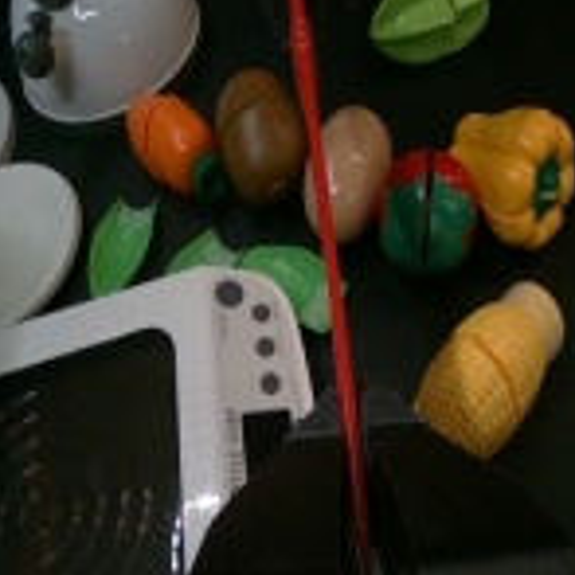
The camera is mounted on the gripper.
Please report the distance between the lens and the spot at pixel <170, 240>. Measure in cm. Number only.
35.5
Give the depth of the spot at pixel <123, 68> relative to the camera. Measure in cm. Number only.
39.8
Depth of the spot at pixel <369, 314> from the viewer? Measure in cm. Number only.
30.4
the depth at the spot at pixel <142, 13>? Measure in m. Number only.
0.400
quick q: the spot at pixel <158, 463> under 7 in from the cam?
Nope
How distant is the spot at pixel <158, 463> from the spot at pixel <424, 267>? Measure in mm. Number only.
137
